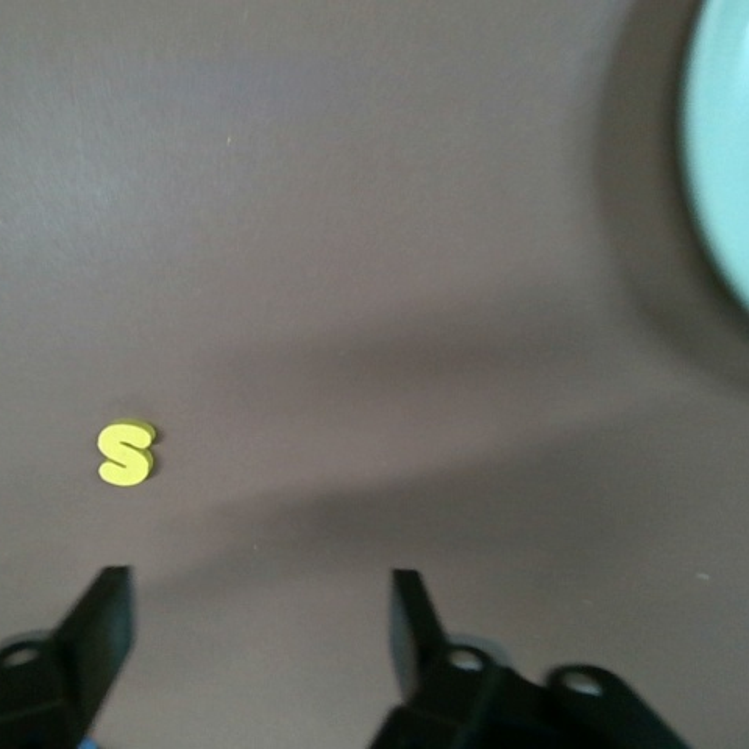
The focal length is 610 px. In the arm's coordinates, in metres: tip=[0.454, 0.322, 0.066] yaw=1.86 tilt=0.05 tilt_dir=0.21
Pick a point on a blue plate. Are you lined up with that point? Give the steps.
Blue plate: at (743, 74)
Going straight down, the gripper lands at: (276, 497)
Gap right in the picture ≈ 0.159 m
Gap up in the picture ≈ 0.151 m
Picture right, in the arm's axes = (cos(yaw), sin(yaw)) = (cos(1.86), sin(1.86)) = (-0.285, 0.958)
Picture up, in the arm's axes = (-sin(yaw), cos(yaw)) = (-0.958, -0.285)
Move = gap right × picture right + gap up × picture up = 0.159 × (-0.285, 0.958) + 0.151 × (-0.958, -0.285) = (-0.190, 0.109) m
New position = tip + move = (0.454, 0.322) + (-0.190, 0.109) = (0.264, 0.431) m
Length of the move = √((-0.190)² + 0.109²) = 0.219 m
Lined up (within 0.02 m)? 0.219 ≥ 0.02, so no
